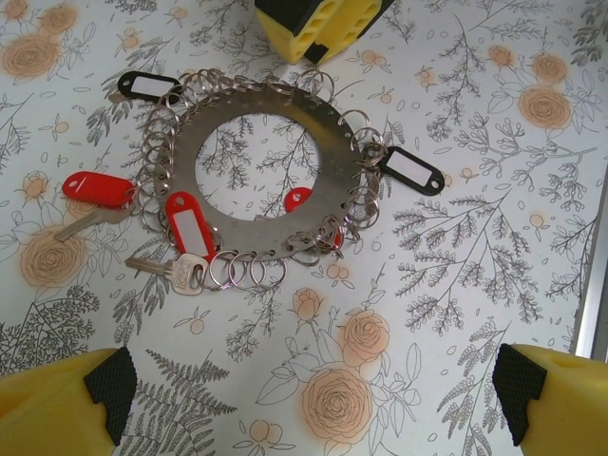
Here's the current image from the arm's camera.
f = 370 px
Which side edge of the image, right or left, would the silver key at pixel column 180, row 271 reach if pushed sideways along the longest route out?
(A) left (B) right
=> (B)
For the quickest grab of the red tag at pixel column 106, row 190, should the gripper parked at the left or right edge of the picture be used?
(A) left (B) right
=> (A)
Suppose a haze effect is added that grows stronger toward the top of the picture; which of the silver key at pixel column 180, row 271 or the red tag at pixel column 106, row 190 looks hazier?
(A) the silver key (B) the red tag
=> (B)
